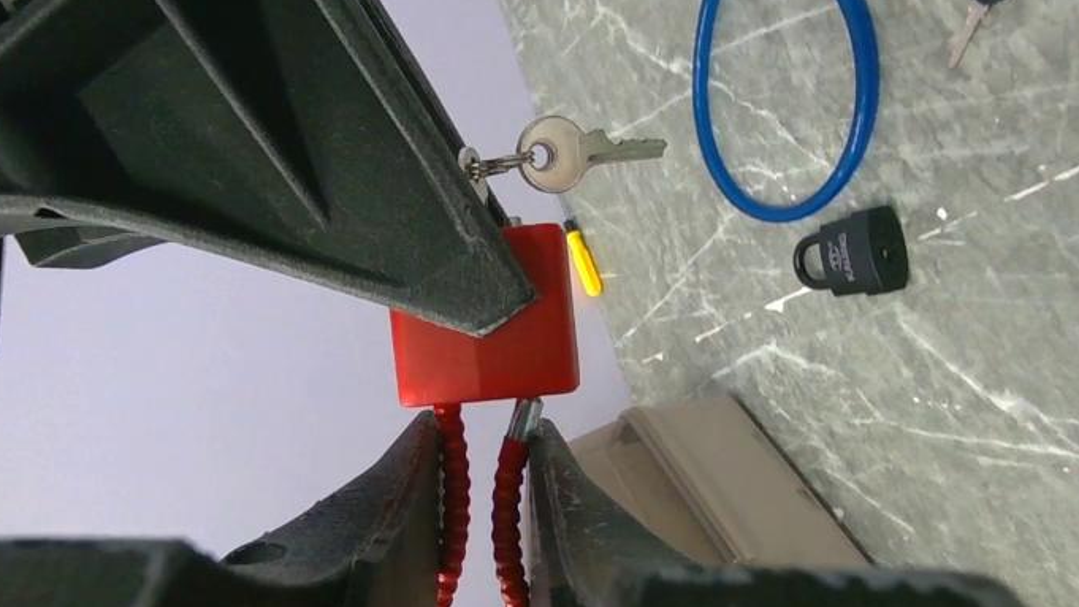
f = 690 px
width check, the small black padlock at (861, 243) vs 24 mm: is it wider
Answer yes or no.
Yes.
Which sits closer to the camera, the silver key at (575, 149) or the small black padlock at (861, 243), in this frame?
The silver key.
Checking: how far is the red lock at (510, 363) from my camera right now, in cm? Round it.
About 12 cm.
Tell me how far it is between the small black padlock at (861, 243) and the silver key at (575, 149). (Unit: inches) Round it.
About 15 in.
